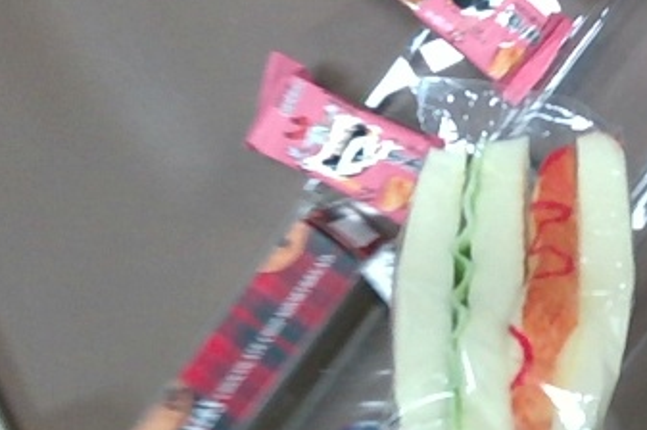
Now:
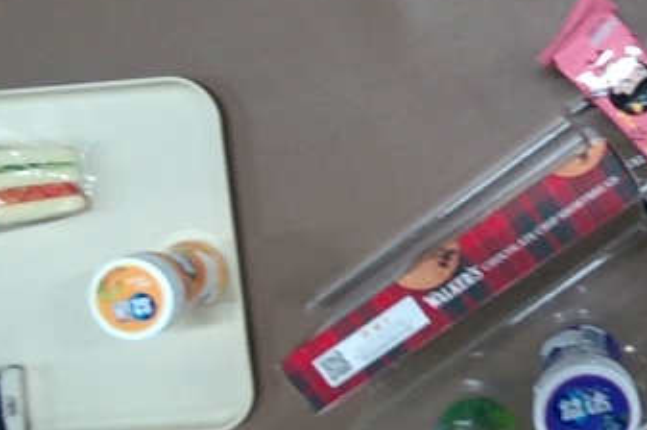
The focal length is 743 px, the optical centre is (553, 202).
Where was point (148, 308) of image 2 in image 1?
out of view
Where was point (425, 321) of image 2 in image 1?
out of view
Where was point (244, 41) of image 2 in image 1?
out of view
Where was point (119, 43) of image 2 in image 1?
out of view
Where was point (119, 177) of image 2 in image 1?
out of view
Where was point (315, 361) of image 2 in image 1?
out of view
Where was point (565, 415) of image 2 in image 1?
out of view
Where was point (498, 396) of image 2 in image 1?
out of view
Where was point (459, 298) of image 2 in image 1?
out of view
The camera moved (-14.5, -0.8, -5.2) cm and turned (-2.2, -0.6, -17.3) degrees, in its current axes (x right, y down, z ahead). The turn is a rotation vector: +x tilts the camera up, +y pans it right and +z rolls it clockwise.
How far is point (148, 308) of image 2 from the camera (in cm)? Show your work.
Same point in image 1: out of view, so can't triangulate
Estimated depth ≈ 46.6 cm
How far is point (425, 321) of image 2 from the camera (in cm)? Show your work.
Same point in image 1: out of view, so can't triangulate
Estimated depth ≈ 43.4 cm
